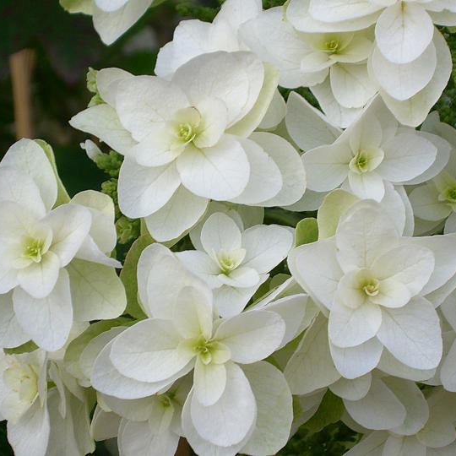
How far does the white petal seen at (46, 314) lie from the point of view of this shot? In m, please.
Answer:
0.222 m
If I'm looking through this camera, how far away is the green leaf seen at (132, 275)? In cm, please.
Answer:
23.0 cm
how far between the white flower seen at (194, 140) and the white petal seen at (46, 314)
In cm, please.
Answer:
4.3 cm
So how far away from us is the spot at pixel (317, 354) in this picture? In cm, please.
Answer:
22.6 cm
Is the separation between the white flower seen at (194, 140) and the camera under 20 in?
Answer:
Yes
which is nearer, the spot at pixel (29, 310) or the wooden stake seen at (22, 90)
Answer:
The spot at pixel (29, 310)
